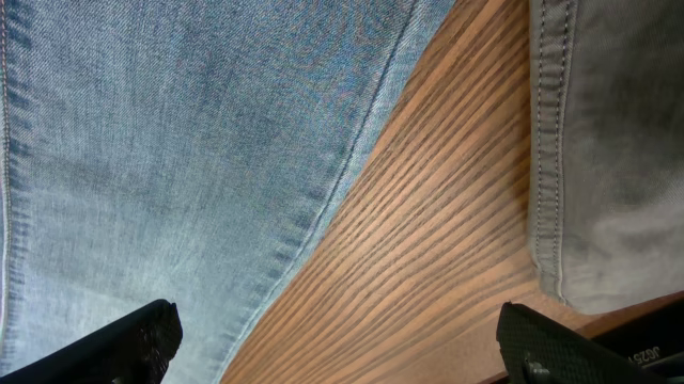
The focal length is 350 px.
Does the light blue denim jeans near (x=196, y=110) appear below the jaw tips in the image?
No.

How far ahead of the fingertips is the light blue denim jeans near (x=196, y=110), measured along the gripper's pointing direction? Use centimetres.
About 7.0 cm, forward only.

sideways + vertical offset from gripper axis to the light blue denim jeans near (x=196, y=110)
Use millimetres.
It's 59 mm to the left and 43 mm up in the gripper's frame.

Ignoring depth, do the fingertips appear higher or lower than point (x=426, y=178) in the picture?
In the picture, the fingertips appear lower than point (x=426, y=178).

